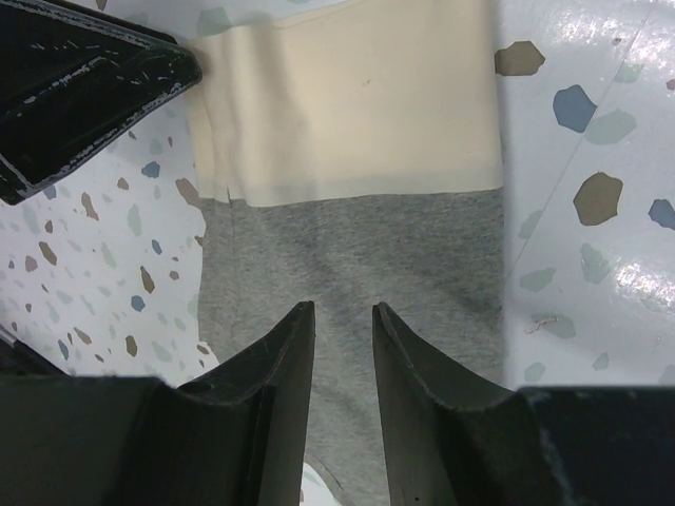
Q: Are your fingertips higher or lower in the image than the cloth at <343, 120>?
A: lower
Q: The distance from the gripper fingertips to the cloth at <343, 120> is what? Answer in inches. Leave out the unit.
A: 3.2
